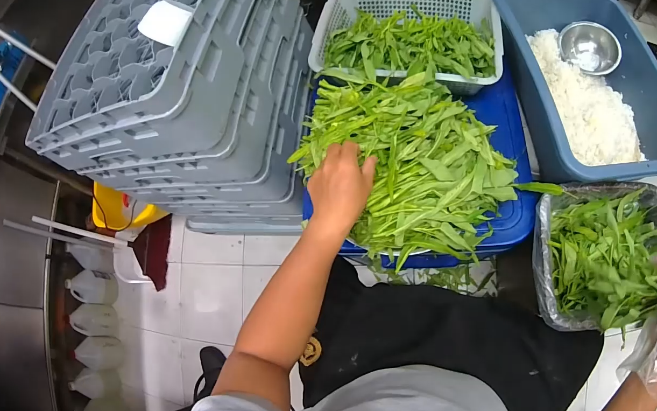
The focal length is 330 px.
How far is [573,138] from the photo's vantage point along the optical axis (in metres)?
0.541

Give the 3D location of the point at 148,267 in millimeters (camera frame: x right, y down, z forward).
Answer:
(-743, 240, 1190)

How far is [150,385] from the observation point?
1138 millimetres

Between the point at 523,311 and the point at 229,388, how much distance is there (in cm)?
55.0

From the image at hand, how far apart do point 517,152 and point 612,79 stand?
415mm

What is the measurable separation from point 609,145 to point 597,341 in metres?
0.413

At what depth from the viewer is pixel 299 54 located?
0.748 meters

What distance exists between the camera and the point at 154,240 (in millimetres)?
1249

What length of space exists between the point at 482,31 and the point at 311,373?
2.469ft

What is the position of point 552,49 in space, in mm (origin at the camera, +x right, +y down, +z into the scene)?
(543, -403, 621)

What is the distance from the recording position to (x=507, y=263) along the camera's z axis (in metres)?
0.887

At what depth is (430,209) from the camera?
45.5 cm

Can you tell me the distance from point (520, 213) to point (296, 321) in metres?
0.453

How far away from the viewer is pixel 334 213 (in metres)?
0.409

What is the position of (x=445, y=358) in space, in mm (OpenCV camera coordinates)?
(173, 233, 443)

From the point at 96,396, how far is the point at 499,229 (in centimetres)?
157.5

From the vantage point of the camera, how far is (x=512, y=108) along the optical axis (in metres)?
0.606

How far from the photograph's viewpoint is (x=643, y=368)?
0.648 ft
